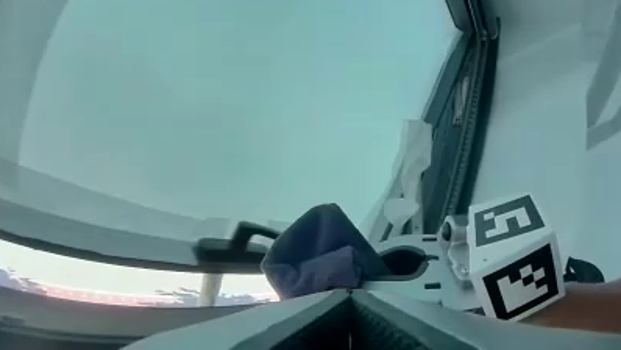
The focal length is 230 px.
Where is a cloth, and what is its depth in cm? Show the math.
Pixel: (317, 247)
Opposite edges: (277, 294), (359, 232)
Apparent size = sqrt((359 - 277)^2 + (294 - 232)^2) = 103 px
Actual size ≈ 8.7 cm
Distance from the camera = focal length * actual size / apparent size = 230 * 8.7 / 103 = 19.4 cm
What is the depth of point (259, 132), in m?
0.332
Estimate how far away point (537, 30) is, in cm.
54.7
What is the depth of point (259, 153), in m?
0.344
